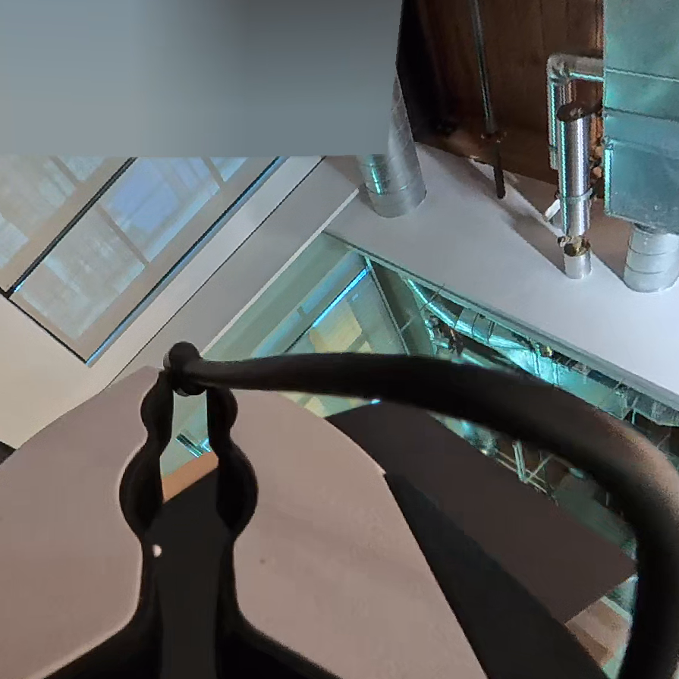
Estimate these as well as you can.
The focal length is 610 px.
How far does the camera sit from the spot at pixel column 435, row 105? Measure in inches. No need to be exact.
163 inches
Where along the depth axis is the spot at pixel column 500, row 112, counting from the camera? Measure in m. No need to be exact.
4.03 metres
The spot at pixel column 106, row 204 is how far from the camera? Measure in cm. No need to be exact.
329 centimetres
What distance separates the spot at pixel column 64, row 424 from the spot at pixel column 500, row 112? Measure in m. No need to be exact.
4.22 metres
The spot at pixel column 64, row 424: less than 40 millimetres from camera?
nope
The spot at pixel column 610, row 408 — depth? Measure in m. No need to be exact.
3.96 metres
